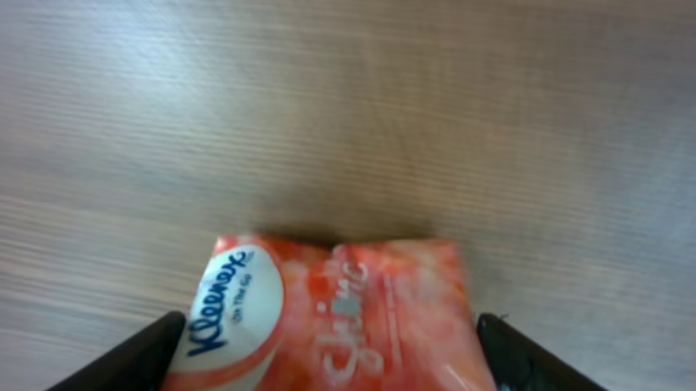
Euclidean the spot at (524, 341)–the spot at (59, 286) (metres): 0.168
Euclidean the spot at (9, 269)–the spot at (18, 223) (metres): 0.022
the spot at (457, 137) z distance from camera (metres): 0.127
depth of the spot at (18, 223) (metres): 0.149
